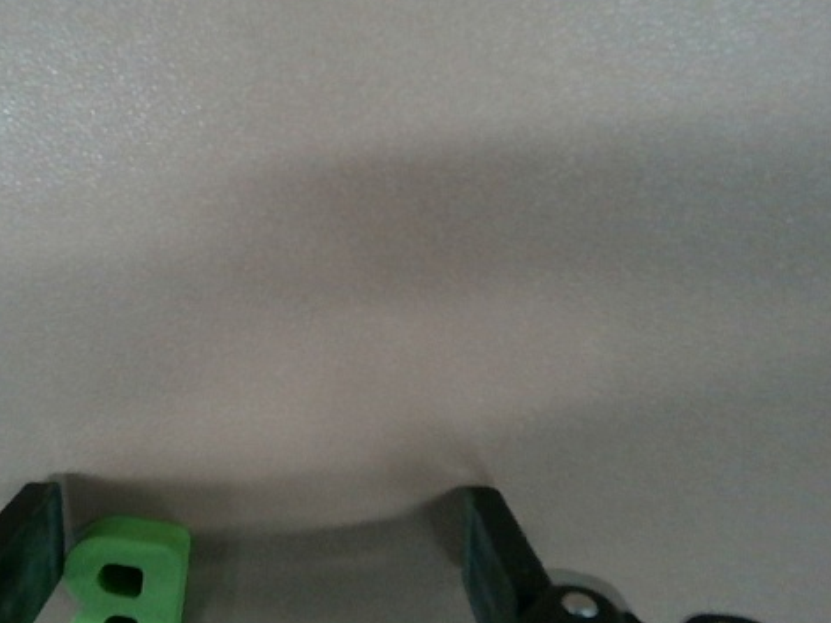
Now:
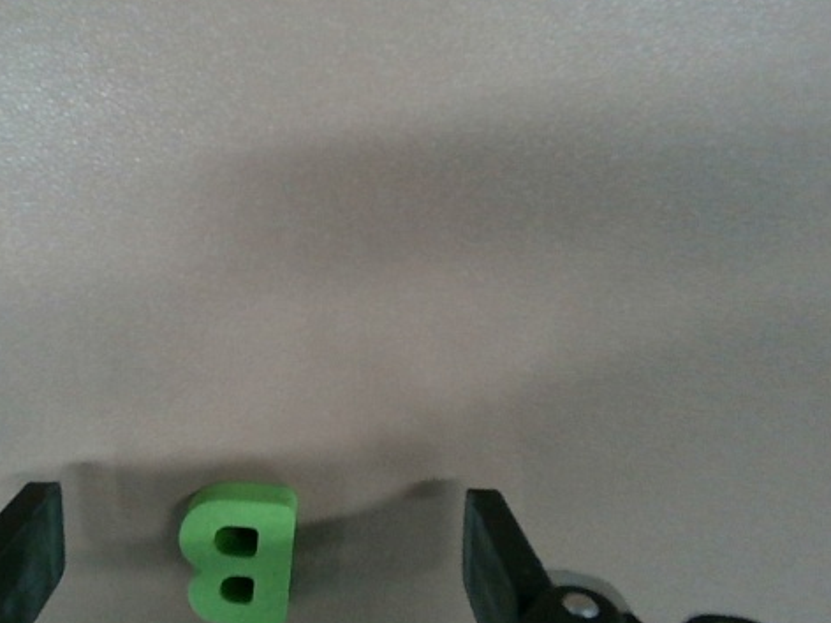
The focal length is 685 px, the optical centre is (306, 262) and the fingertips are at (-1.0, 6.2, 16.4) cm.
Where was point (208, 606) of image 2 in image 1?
out of view
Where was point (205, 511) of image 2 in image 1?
[89, 547]
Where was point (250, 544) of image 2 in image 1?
[135, 584]
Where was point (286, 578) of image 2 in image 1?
[173, 620]
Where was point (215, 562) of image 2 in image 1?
[98, 599]
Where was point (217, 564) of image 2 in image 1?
[100, 601]
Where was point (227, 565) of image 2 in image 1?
[111, 604]
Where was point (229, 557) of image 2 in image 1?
[113, 595]
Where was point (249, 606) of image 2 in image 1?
out of view
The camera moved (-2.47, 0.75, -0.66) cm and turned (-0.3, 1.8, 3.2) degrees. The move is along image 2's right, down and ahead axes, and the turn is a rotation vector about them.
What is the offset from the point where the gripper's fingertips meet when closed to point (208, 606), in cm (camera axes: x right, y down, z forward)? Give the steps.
Same point in image 1: out of view, so can't triangulate
Depth by eye ≈ 15.2 cm
Right of the camera = (x − centre x) × depth / focal length = (208 − 306) × 15.2 / 685 = -2.2 cm
Down from the camera = (y − centre y) × depth / focal length = (606 − 262) × 15.2 / 685 = 7.6 cm
From the fingertips = (right, down, depth) − fingertips = (-2.2, 7.6, 15.2) − (-1.0, 6.2, 16.4) = (-1.2, 1.4, -1.2) cm
Between the fingers? maybe
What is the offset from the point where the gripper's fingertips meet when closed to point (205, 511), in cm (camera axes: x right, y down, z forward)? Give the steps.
Same point in image 1: (89, 547)
Lens distortion: small
With the camera's turn undone = (89, 547) rotated by (0.3, -1.8, -3.2) degrees = (82, 558)
Shift in x = 82 − 205 = -123 px
Pixels from centre = 82 − 306 = -224 px
Depth = (focal length × move right − pixels from centre × move ahead) / shift = (685 × (-2.47) − (-224) × (-0.66)) / (-123) = (-1691.95 − 147.84) / (-123) = -1839.79 / (-123) = 15.0 cm
Right of the camera = (x − centre x) × depth / focal length = (205 − 306) × 15.0 / 685 = -2.2 cm
Down from the camera = (y − centre y) × depth / focal length = (511 − 262) × 15.0 / 685 = 5.5 cm
From the fingertips = (right, down, depth) − fingertips = (-2.2, 5.5, 15.0) − (-1.0, 6.2, 16.4) = (-1.2, -0.7, -1.4) cm
Between the fingers? yes
